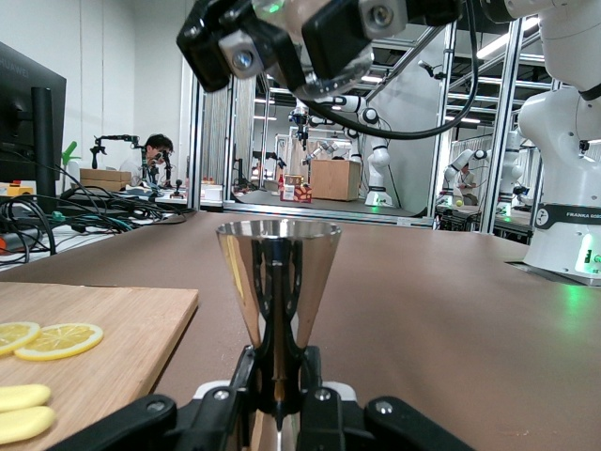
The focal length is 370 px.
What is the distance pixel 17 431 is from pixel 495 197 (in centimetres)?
163.1

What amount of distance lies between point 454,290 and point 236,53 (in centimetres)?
51.0

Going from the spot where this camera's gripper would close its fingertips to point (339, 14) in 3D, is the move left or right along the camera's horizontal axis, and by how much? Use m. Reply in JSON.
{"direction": "right", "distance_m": 0.032}

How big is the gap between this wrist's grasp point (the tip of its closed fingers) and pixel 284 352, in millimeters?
35

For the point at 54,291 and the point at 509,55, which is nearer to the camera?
the point at 54,291

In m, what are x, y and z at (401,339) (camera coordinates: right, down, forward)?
(0.104, 0.117, 0.387)

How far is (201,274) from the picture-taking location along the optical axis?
0.572 metres

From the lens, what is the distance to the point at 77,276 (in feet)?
1.664

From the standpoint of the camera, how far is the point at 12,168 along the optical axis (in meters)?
0.874

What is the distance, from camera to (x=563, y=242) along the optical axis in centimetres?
74.3

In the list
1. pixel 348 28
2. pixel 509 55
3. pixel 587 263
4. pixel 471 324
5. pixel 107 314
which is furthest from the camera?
pixel 509 55

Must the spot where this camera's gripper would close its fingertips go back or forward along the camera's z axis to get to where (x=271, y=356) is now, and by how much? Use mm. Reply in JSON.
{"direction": "back", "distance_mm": 30}

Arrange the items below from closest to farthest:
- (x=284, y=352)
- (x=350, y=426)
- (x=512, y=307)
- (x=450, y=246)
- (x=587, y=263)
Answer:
(x=350, y=426) < (x=284, y=352) < (x=512, y=307) < (x=587, y=263) < (x=450, y=246)

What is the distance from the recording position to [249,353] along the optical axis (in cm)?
15.1

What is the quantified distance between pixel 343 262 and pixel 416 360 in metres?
0.406

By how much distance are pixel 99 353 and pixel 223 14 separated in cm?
26.0

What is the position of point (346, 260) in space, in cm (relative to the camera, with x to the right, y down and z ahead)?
(9.2, 6.6, 76.8)

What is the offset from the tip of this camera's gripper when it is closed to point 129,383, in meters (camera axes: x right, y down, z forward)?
(-0.104, 0.039, 0.073)

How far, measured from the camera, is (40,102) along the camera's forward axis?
864 mm

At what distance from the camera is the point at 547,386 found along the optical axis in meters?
0.313

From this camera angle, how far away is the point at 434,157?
6.837ft

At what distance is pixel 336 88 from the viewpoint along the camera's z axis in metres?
0.261

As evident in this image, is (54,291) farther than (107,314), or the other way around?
(54,291)

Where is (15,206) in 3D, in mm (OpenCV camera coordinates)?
(-590, -48, 739)

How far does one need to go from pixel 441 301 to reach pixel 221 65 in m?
0.446

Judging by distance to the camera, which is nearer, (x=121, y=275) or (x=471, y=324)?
(x=471, y=324)

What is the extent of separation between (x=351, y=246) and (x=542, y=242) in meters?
0.428
